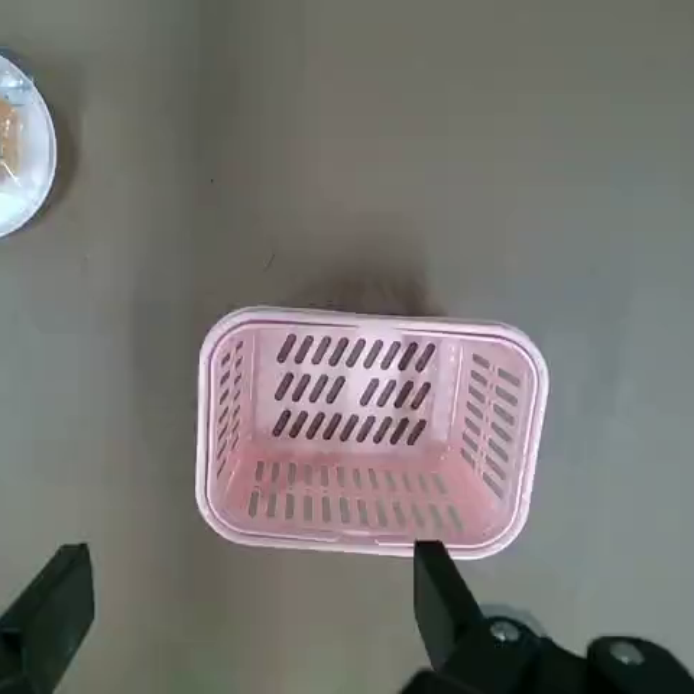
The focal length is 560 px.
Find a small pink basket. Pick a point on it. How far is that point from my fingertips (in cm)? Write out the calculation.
Where the fingertips would meet: at (257, 545), depth ≈ 15.6 cm
Small pink basket: at (370, 434), depth ≈ 60.9 cm
Ahead = object depth − fingertip depth = 60.9 − 15.6 = 45.3 cm
Right of the fingertips ≈ 9.8 cm
Down from the fingertips ≈ 3.8 cm
Straight-line distance = √(ahead² + right² + down²) = √(45.3² + 9.8² + 3.8²) = 46.5 cm
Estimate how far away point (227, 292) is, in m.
0.584
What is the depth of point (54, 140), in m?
0.552
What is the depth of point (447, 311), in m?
0.579
